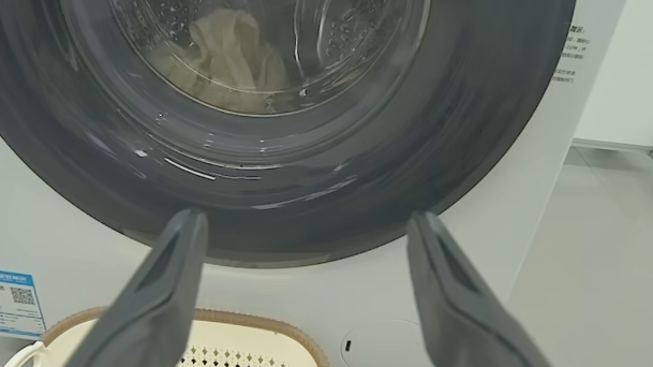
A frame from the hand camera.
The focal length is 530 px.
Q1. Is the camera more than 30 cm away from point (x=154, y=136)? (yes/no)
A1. yes

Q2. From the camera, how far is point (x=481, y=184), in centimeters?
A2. 47.8 cm

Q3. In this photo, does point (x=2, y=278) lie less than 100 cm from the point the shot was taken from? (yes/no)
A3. yes

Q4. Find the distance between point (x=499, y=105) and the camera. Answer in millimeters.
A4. 401 mm

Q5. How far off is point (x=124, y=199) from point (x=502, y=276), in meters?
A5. 0.371 m

